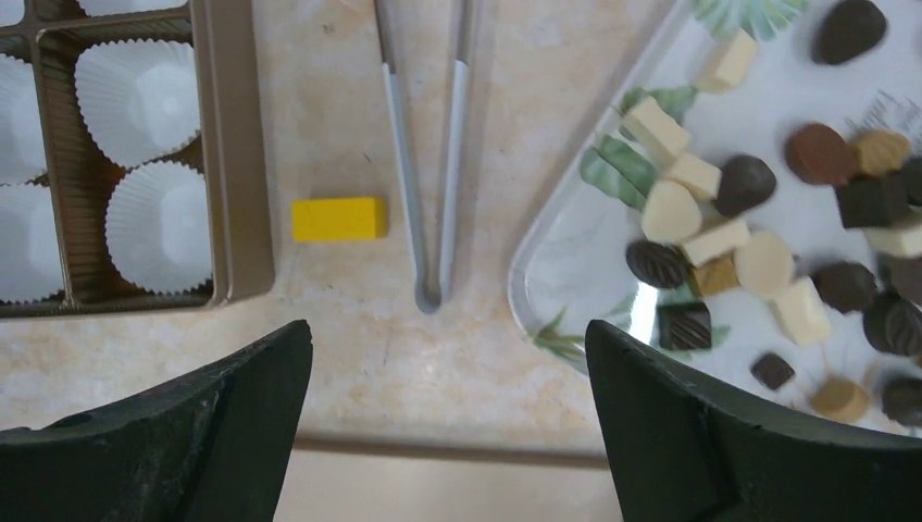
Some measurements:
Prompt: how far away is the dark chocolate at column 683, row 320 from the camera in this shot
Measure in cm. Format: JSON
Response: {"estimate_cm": 26.7}

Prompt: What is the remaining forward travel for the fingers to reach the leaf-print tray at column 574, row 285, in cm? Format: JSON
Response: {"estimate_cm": 9.4}

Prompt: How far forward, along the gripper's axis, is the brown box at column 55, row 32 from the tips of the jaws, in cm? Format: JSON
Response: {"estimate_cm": 18.3}

